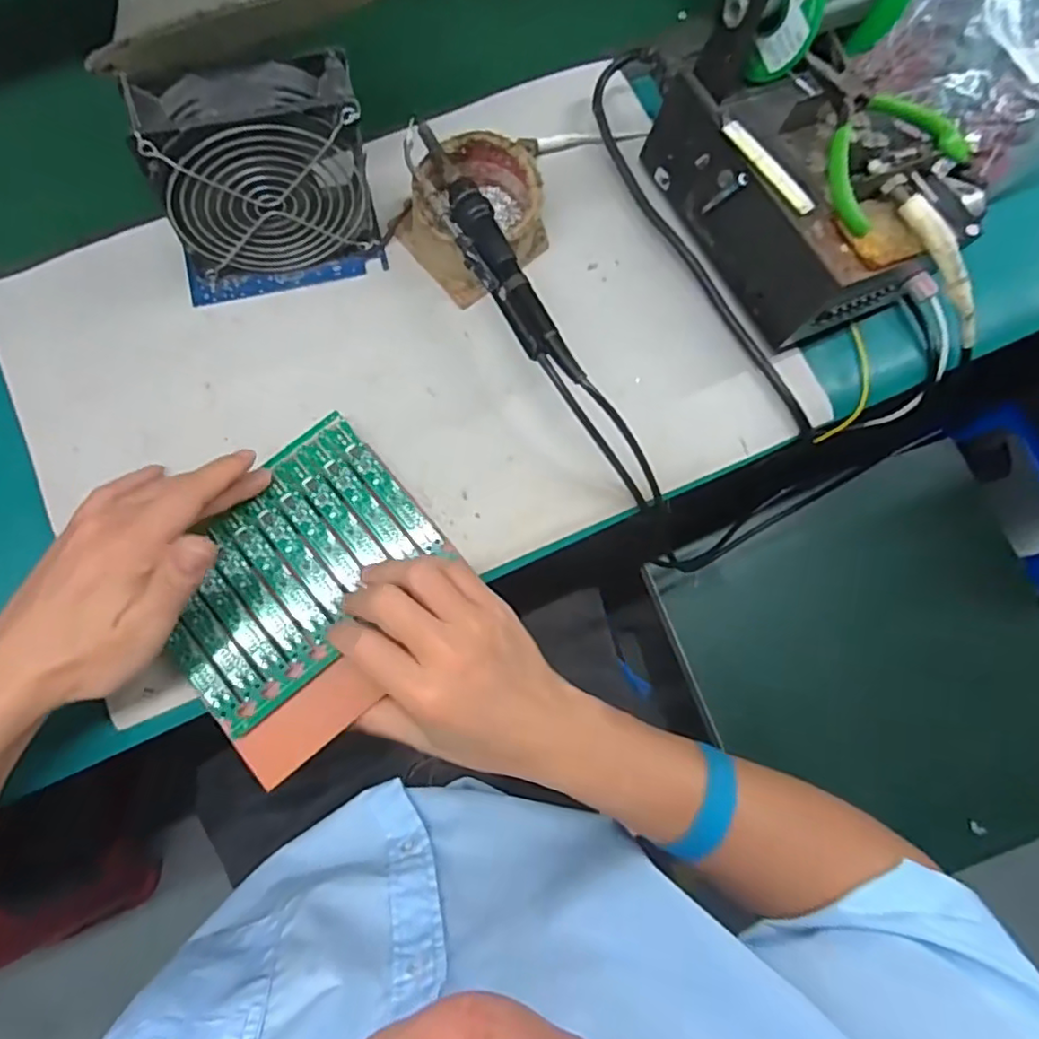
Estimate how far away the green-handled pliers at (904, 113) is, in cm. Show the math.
Edge pixels: (810, 61), (969, 161)
Physical span across the line of sight ≈ 10.7 cm
Apparent span = √((969 − 810)² + (161 − 61)²) = 188 px
Focal length ≈ 620 px
Distance = focal length × physical span ÷ apparent span = 620 × 10.7 ÷ 188 = 35.3 cm
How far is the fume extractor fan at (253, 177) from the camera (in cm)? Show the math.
Edge pixels: (233, 67), (272, 293)
Physical span across the line of sight ≈ 13.9 cm
Apparent span = √((272 − 233)² + (293 − 67)²) = 229 px
Distance = focal length × physical span ÷ apparent span = 620 × 13.9 ÷ 229 = 37.6 cm
